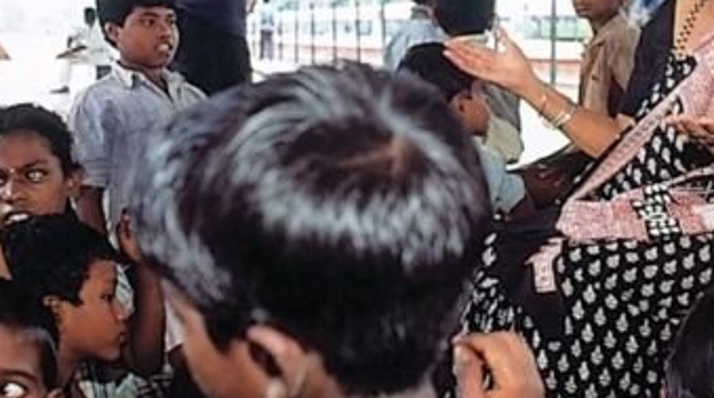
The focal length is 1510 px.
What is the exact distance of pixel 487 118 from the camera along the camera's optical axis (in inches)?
178

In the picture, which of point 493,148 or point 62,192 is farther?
point 493,148

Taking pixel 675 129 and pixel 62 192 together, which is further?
pixel 62 192

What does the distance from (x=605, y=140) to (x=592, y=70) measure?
1.58 meters

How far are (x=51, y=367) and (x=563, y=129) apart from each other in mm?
1376

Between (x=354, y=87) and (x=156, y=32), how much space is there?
10.4 feet

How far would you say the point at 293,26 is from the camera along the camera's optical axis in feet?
68.6

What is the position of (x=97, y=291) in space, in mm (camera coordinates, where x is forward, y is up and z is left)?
(2913, -175, 490)

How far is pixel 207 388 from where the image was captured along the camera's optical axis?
1.38m

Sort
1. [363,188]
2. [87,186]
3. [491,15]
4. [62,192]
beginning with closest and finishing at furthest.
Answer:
[363,188], [62,192], [87,186], [491,15]

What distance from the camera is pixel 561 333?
3055 mm

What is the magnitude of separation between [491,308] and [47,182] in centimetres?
106

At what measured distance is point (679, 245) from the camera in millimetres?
2969

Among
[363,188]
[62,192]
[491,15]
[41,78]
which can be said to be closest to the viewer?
[363,188]

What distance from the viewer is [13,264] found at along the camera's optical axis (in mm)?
2904

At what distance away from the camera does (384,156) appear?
4.02 feet

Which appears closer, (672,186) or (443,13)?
(672,186)

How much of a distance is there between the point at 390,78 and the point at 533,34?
54.1 feet

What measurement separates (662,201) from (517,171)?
1604mm

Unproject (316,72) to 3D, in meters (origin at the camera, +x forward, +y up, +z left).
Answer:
(1.30, 0.11, 0.03)

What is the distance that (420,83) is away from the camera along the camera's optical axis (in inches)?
52.4

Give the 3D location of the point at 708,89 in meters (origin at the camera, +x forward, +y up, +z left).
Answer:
(2.95, 0.22, -0.70)

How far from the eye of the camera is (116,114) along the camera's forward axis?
4.17 meters
